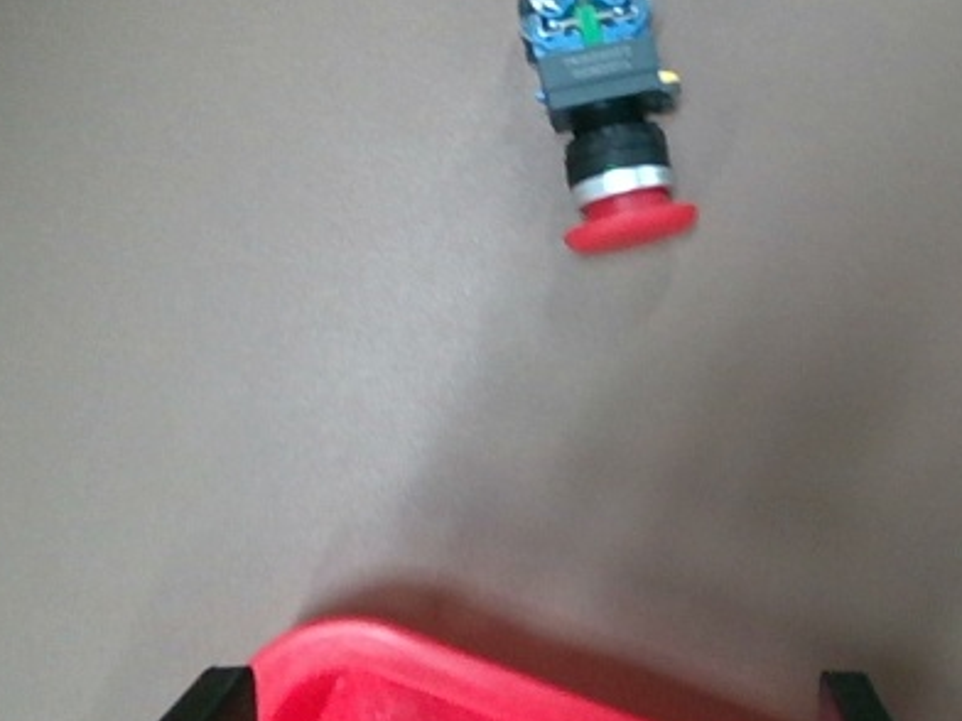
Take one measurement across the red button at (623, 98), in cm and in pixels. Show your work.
Physical size ≈ 3.9 cm
Endpoints: (548, 115), (680, 87)
Size in the image = sqrt((680 - 548)^2 + (115 - 87)^2) = 135 px
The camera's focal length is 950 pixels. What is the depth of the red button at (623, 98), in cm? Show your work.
Depth = focal length * physical size / size in the image = 950 * 3.9 / 135 = 27.4 cm
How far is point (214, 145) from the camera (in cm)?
28.5
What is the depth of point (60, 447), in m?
0.284
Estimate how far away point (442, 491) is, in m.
0.288
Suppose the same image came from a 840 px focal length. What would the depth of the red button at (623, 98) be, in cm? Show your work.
Depth = focal length * physical size / size in the image = 840 * 3.9 / 135 = 24.3 cm
